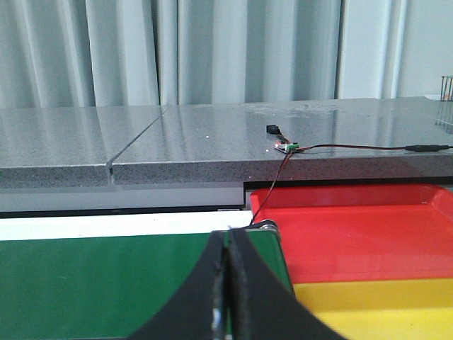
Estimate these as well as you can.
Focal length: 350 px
Compute the x-y correction (gripper frame, no approach) needed to point the gripper at the yellow plastic tray located at (398,309). (Unit: centimeters) Roughly is fine.
=> right by 18 centimetres / down by 20 centimetres
Distance, please: fingertips to the red tray located at (345,233). (Unit: centimeters) Roughly is fine.
=> 45 centimetres
how far ahead of the gripper tips is the yellow plastic tray located at (398,309) along its axis
(Unit: centimeters) Roughly is fine.
=> 19 centimetres
